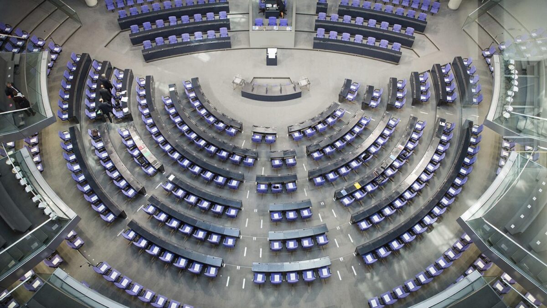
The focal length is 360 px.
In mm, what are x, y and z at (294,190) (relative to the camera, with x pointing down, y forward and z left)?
(1849, 18641, -1088)

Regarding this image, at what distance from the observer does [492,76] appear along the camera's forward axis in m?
22.9

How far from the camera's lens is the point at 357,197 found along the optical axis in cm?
1795

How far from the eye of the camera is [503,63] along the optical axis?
62.4 feet

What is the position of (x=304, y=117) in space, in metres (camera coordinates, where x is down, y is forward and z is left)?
(-2.17, 21.92, -1.89)

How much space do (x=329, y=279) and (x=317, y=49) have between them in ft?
51.7

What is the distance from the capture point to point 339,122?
851 inches

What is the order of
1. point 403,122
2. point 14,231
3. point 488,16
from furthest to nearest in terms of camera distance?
point 488,16 → point 403,122 → point 14,231

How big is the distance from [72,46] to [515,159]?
87.0ft

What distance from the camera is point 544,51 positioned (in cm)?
1942

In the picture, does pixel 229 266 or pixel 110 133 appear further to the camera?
pixel 110 133

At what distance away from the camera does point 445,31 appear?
25.7 meters

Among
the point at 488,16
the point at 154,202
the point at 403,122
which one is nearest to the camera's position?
the point at 154,202

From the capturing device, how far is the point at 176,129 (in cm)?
2120

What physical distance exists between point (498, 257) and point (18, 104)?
21060 mm

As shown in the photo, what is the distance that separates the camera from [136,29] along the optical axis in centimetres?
2488

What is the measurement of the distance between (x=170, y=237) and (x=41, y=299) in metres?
5.55

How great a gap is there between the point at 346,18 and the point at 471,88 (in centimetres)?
972

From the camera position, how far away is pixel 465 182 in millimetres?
18516

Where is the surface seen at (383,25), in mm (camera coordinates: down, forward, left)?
(-9045, 25641, -7741)

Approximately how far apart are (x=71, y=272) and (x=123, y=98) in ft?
32.3

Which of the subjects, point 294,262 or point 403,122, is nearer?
point 294,262

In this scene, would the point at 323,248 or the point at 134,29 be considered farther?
the point at 134,29
